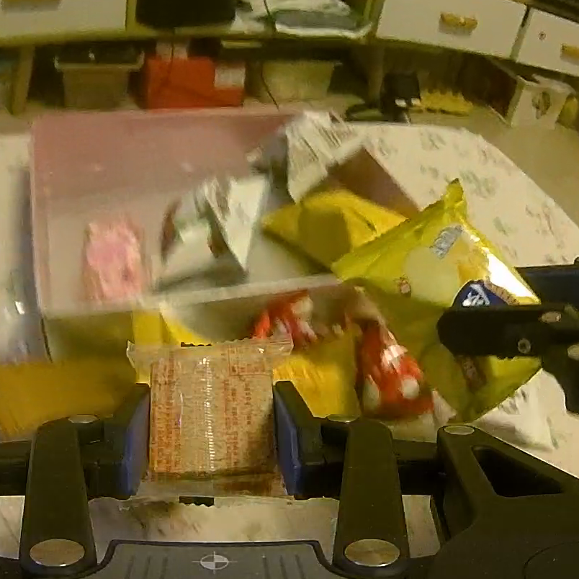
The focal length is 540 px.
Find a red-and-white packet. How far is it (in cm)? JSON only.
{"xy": [389, 367], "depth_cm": 27.3}
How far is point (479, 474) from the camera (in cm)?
7.3
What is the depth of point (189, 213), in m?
0.326
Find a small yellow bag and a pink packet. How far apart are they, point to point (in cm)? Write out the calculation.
Small yellow bag: pixel (331, 220), depth ≈ 33.0 cm
Pink packet: pixel (111, 259), depth ≈ 30.7 cm
Gap in the image plane ≈ 13.4 cm
Depth gap = 33.0 - 30.7 = 2.3 cm
Total distance = √(gap in the image plane² + depth gap²) = √(13.4² + 2.3²) = 13.6 cm
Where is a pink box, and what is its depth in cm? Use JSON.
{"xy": [137, 158], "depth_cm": 42.5}
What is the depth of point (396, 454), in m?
0.094
